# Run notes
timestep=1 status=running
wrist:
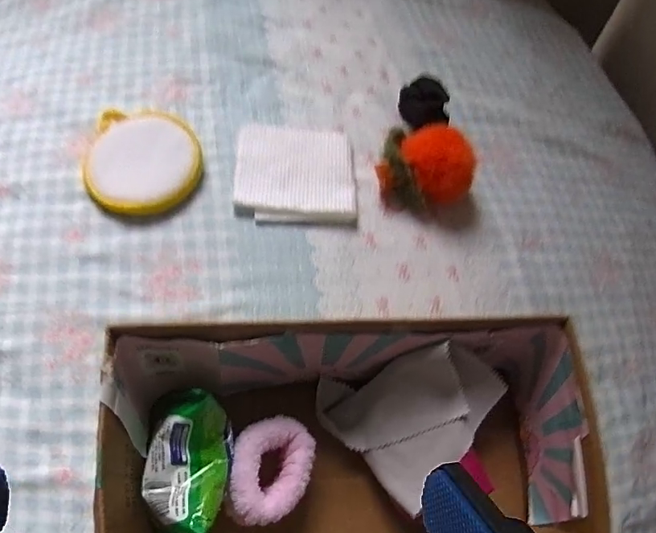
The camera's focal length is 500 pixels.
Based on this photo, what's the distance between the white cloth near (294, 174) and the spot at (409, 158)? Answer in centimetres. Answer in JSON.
{"result_cm": 11}

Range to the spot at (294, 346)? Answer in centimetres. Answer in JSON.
{"result_cm": 30}

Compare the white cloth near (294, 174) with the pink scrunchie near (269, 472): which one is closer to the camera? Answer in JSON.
{"result": "pink scrunchie"}

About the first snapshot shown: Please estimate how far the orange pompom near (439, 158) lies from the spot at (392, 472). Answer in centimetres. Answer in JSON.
{"result_cm": 26}

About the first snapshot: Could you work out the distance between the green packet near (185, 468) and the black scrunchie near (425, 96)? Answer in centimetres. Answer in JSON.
{"result_cm": 41}

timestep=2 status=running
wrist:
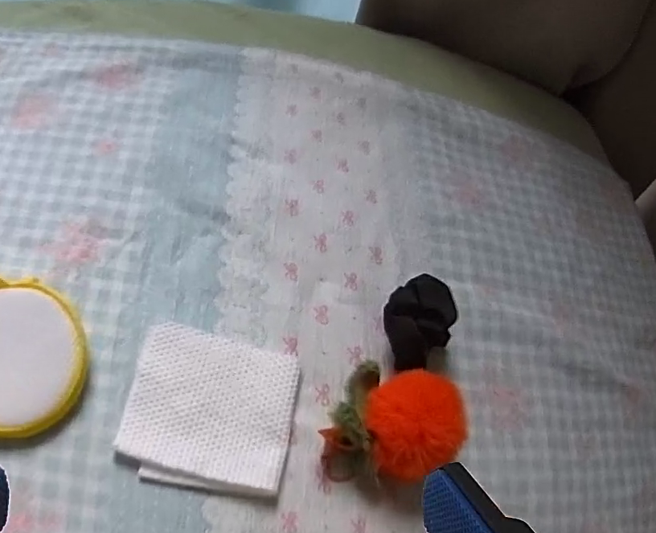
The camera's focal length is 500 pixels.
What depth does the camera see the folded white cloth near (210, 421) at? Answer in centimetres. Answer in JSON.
{"result_cm": 30}

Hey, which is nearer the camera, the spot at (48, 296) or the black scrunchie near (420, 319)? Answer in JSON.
{"result": "spot at (48, 296)"}

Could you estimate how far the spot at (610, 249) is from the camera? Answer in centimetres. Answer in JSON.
{"result_cm": 51}

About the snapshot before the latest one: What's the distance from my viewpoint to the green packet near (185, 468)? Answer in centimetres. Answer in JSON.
{"result_cm": 28}

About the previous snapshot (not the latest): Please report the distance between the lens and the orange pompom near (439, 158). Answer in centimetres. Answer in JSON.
{"result_cm": 43}

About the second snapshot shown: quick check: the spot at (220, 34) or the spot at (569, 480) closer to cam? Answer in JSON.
{"result": "spot at (569, 480)"}

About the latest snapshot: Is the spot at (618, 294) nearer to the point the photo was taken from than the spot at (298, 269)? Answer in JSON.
{"result": false}

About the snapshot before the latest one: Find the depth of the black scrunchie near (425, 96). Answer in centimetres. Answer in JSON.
{"result_cm": 48}

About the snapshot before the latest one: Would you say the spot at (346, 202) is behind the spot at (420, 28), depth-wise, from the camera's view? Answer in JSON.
{"result": false}

